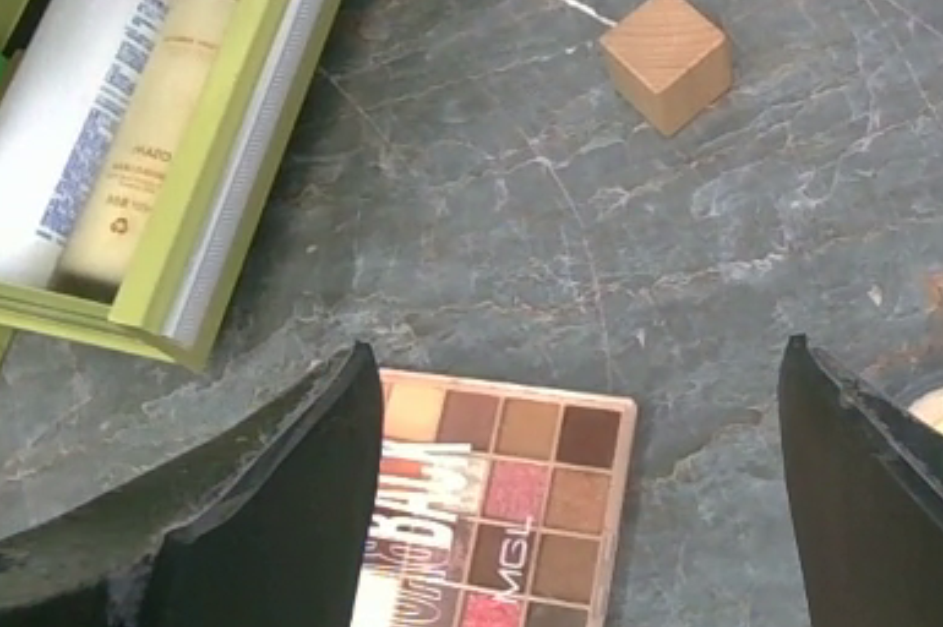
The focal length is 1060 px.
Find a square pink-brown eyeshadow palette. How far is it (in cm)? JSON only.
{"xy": [505, 461], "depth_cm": 31.7}
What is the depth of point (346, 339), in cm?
35.2
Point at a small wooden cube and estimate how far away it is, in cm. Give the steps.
Location: (662, 50)
Endpoints: (630, 12), (707, 104)
Apparent span = sqrt((707 - 630)**2 + (104 - 12)**2) = 120 px
Real span ~ 3.9 cm
Distance from the camera = focal length * real span / apparent span = 1060 * 3.9 / 120 = 34.5 cm
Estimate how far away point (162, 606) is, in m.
0.072
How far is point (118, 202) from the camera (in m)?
0.323
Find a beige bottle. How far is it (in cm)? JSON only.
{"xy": [194, 25], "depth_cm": 34.6}
